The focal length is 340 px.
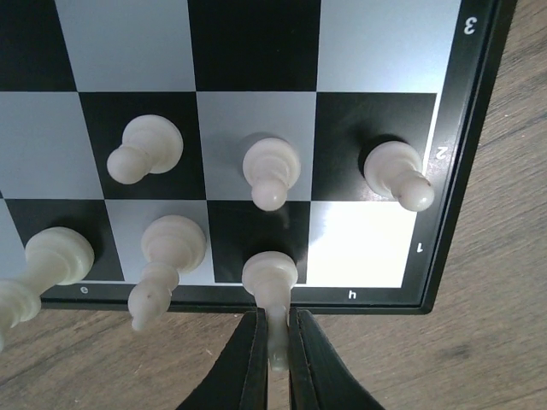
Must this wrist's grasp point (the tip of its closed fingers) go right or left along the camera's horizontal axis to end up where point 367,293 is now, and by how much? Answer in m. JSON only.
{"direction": "right", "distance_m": 0.031}

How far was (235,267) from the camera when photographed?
0.370 feet

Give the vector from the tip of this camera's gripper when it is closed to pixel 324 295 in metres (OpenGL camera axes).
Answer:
(0.016, 0.004, -0.023)

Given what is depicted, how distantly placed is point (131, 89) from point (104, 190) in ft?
0.105

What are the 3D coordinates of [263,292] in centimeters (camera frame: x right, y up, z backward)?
(-0.4, -2.4, -9.6)

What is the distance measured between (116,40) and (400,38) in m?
0.070

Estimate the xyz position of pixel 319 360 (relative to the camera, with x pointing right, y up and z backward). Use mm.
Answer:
(8, -29, -63)

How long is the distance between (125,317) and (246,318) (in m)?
0.088

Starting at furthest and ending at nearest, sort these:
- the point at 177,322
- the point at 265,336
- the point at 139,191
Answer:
the point at 177,322 > the point at 139,191 > the point at 265,336

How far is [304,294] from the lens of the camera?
0.386 feet

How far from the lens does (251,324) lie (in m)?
0.080

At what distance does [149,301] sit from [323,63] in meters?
0.072

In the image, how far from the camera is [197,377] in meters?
0.164

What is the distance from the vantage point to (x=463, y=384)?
16.2cm

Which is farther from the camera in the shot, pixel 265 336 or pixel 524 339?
pixel 524 339

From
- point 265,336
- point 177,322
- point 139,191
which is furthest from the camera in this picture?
point 177,322

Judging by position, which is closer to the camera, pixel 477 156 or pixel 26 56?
pixel 26 56

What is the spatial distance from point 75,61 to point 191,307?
8.5 centimetres

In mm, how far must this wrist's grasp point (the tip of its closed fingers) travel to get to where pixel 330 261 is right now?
29

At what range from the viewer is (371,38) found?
8.1 centimetres

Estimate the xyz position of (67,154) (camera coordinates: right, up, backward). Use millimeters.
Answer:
(-60, 15, -96)

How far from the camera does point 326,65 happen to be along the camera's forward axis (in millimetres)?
84

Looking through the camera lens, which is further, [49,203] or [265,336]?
[49,203]

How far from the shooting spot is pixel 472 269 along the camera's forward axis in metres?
0.131

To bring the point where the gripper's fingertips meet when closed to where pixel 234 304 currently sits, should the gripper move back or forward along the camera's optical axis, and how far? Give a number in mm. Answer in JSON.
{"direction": "forward", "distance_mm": 27}

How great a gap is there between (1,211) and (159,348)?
89mm

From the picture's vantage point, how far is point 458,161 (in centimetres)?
9.5
